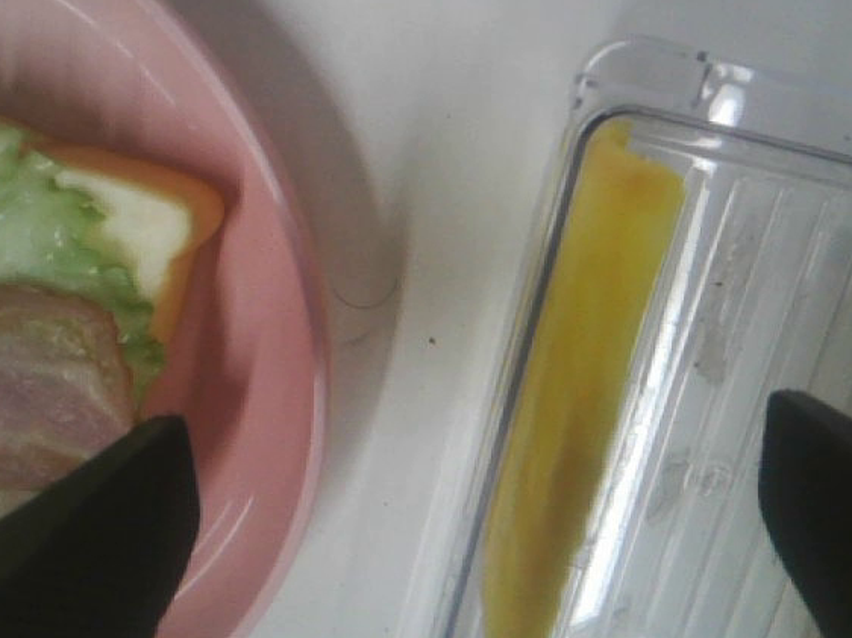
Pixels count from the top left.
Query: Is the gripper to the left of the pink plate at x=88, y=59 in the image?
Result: Nope
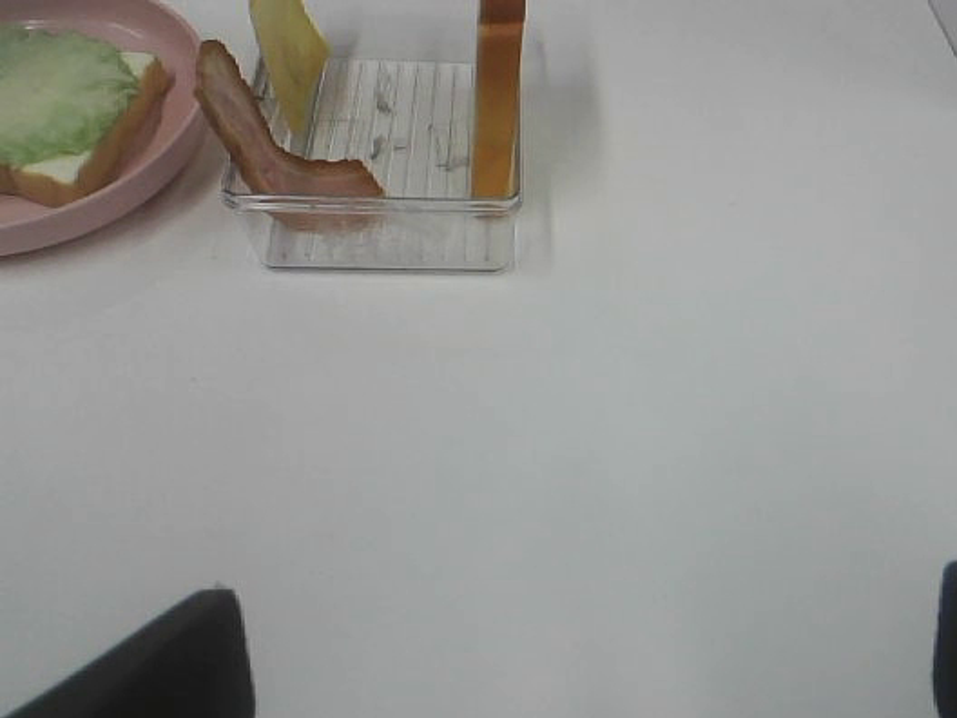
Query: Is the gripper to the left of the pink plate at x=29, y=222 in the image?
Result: Nope
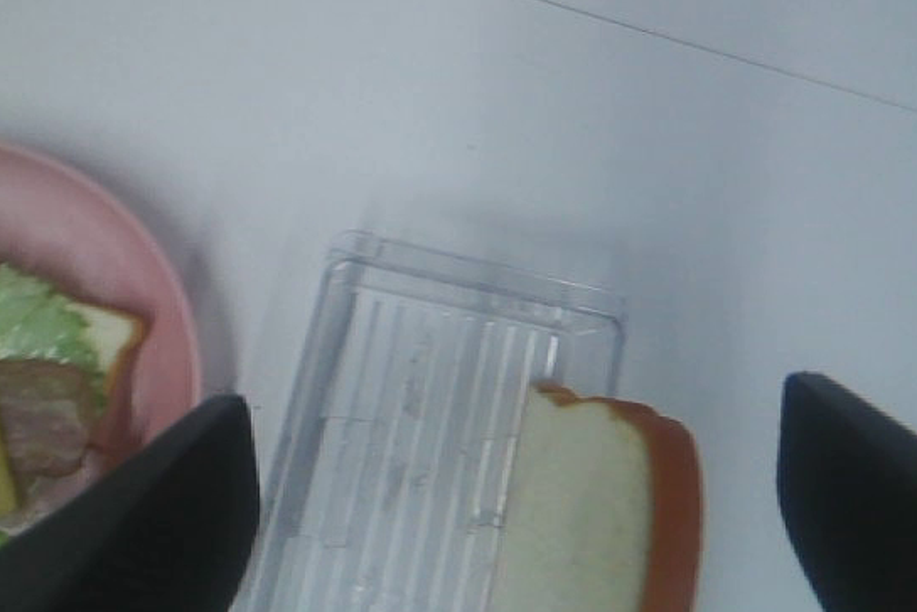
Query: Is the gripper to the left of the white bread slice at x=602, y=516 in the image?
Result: Yep
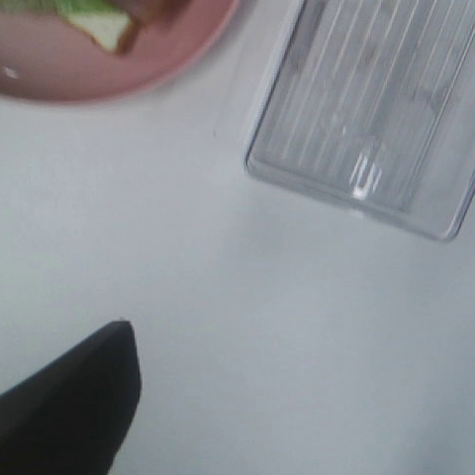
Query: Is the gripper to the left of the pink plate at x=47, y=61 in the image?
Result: Nope
